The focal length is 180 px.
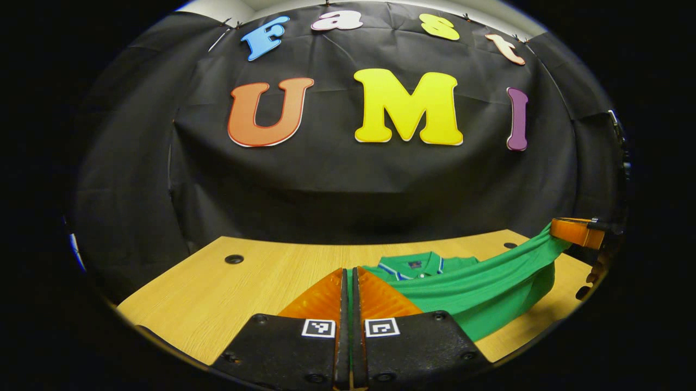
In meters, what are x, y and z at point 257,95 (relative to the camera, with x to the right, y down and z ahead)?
(-0.318, -0.413, 0.453)

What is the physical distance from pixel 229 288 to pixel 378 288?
0.326 meters

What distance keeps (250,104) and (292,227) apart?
1.682ft

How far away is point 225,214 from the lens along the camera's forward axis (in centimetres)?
52.5

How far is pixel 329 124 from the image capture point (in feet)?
1.566

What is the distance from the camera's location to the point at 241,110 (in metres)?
0.459

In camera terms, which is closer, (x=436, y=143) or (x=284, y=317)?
(x=284, y=317)

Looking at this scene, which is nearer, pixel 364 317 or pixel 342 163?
pixel 364 317

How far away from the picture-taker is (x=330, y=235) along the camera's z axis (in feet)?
1.772

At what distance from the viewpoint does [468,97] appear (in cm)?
39.2

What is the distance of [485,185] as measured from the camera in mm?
481

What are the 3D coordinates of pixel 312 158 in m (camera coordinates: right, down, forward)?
(-0.101, -0.134, 0.491)

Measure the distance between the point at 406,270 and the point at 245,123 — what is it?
26.97 inches

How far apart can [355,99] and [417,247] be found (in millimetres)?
547

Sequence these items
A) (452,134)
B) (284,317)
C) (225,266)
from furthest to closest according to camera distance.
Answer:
(452,134)
(225,266)
(284,317)

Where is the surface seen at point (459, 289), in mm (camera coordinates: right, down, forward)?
(196, 180, 219)

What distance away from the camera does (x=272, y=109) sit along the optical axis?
1.532 feet

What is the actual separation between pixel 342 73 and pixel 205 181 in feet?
2.167

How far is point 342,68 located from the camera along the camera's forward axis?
1.439 feet

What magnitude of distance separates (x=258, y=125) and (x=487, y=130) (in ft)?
2.546

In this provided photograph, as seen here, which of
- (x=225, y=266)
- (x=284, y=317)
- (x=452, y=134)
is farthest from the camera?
(x=452, y=134)

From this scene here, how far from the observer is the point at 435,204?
19.82 inches
